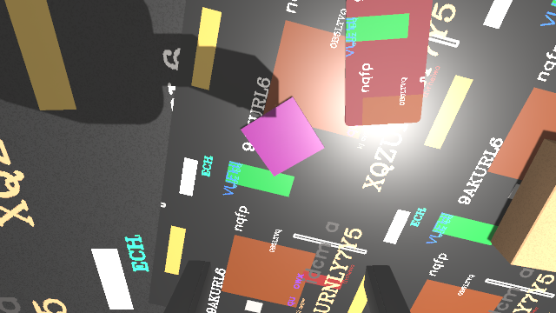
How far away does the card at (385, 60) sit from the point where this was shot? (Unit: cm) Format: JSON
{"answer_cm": 22}

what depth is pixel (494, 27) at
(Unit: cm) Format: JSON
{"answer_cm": 21}

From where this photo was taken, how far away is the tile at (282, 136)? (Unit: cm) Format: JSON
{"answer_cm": 24}

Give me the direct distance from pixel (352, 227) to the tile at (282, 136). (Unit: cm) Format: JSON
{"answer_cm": 10}

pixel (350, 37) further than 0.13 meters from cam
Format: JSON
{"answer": true}

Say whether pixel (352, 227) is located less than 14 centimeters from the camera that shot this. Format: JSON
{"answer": false}

